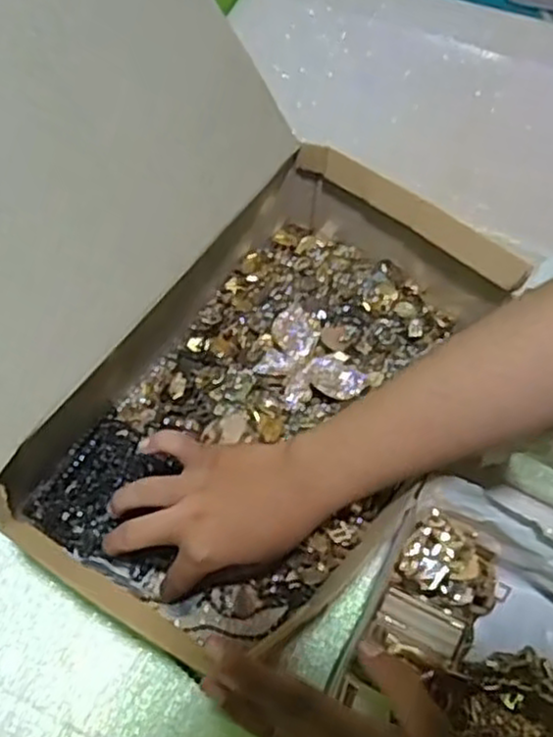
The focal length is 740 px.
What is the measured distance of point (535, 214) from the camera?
666 millimetres

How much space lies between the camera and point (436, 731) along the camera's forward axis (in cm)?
34.0

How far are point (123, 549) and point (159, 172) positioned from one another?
0.238 m

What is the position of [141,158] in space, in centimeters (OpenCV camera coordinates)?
(-8.6, -13.1, 47.2)

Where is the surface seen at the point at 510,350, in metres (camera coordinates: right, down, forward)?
(0.110, -0.008, 0.365)

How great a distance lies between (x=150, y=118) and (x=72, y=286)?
0.390ft

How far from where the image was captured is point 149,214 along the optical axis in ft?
1.566

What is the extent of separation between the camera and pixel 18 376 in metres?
0.429

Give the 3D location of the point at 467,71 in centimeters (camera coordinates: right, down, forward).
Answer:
(17.0, -26.7, 71.0)

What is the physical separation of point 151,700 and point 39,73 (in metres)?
0.395

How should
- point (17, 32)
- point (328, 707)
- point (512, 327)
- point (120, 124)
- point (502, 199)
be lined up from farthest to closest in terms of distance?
point (502, 199) → point (120, 124) → point (17, 32) → point (512, 327) → point (328, 707)

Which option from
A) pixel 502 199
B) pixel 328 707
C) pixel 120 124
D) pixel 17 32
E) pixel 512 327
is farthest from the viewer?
pixel 502 199

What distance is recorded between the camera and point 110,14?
45.0 cm

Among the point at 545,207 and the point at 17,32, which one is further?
the point at 545,207

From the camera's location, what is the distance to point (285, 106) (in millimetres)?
702

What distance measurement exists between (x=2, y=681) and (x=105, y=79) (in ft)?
1.294

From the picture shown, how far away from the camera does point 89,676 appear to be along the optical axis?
48.1 cm

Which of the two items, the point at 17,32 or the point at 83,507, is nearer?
the point at 17,32

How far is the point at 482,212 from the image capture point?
0.664 meters

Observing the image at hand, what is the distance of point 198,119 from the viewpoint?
49.3 centimetres

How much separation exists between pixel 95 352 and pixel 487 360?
23.2 cm

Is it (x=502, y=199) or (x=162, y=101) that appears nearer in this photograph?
(x=162, y=101)

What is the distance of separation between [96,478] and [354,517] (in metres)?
0.179
